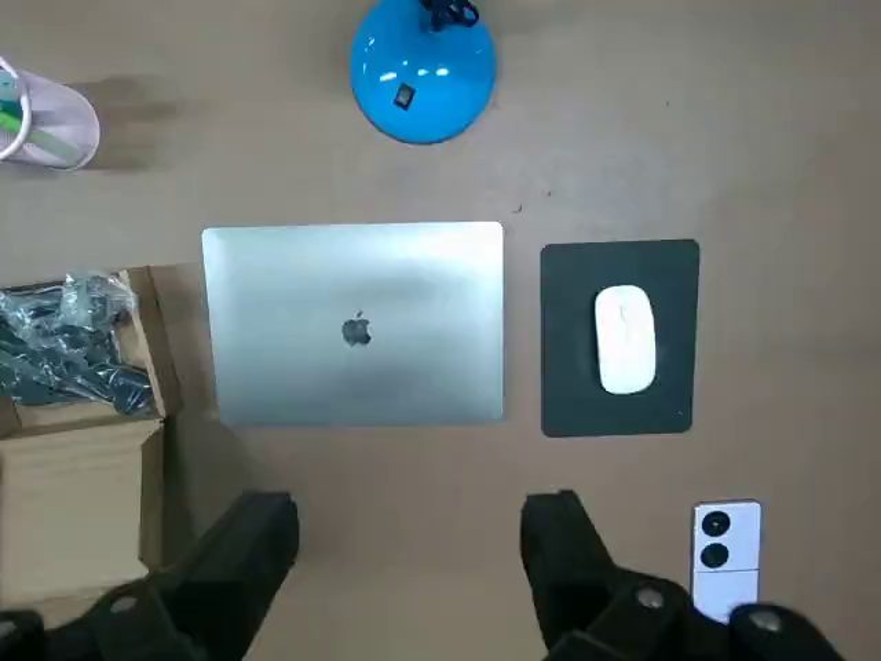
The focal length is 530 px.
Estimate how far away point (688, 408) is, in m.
0.572
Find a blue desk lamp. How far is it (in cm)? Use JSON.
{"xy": [423, 54], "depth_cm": 50.3}
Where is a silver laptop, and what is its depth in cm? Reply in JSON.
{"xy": [347, 324], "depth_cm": 55.3}
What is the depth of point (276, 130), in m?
0.524
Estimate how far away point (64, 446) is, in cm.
54.8
